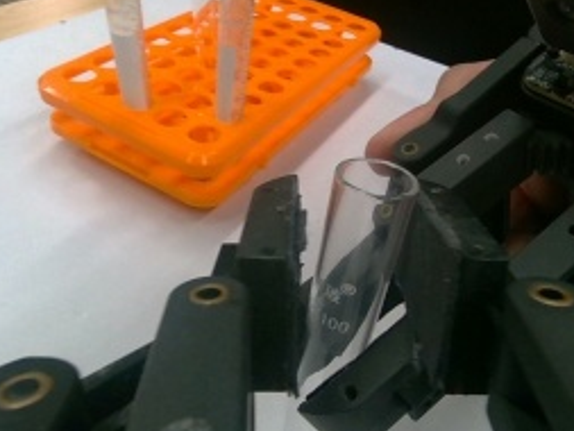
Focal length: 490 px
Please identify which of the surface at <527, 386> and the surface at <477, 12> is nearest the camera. surface at <527, 386>
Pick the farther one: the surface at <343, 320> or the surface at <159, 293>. surface at <159, 293>
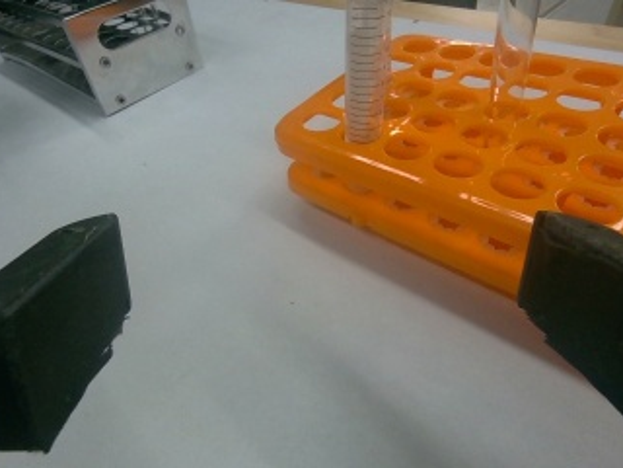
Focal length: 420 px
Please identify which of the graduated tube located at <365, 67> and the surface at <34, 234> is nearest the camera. graduated tube located at <365, 67>
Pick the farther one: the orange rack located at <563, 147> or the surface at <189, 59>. surface at <189, 59>
